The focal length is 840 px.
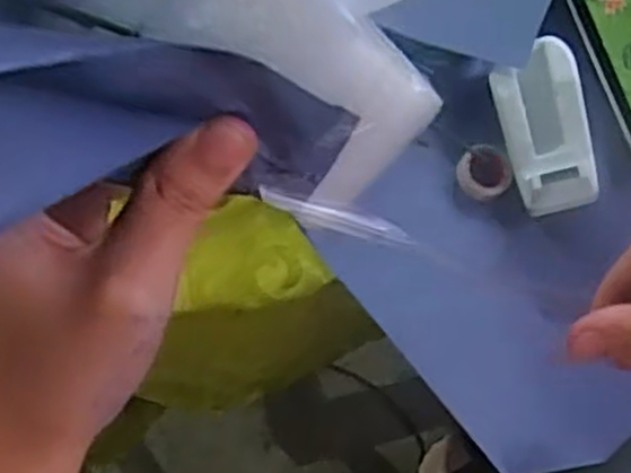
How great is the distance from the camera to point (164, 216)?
0.779 ft

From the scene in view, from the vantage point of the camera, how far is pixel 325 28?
23.1 cm

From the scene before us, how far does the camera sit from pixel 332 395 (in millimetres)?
1262

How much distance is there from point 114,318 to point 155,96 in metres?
0.055

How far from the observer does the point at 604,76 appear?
52.5 centimetres

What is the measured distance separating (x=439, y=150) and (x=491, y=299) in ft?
0.329

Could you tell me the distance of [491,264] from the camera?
1.730 ft

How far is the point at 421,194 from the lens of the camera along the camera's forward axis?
1.749ft

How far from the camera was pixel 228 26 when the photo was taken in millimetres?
219

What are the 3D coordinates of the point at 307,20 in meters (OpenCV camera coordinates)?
(0.000, -0.054, 0.228)

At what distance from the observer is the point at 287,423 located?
126.1 centimetres

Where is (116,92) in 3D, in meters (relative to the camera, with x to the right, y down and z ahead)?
(-0.042, -0.032, 0.215)

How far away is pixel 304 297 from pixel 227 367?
4.29 inches

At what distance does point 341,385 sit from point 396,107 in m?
1.034

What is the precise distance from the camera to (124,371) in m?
0.237

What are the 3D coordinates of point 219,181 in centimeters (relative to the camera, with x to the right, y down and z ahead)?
(-2.3, -1.4, 24.4)
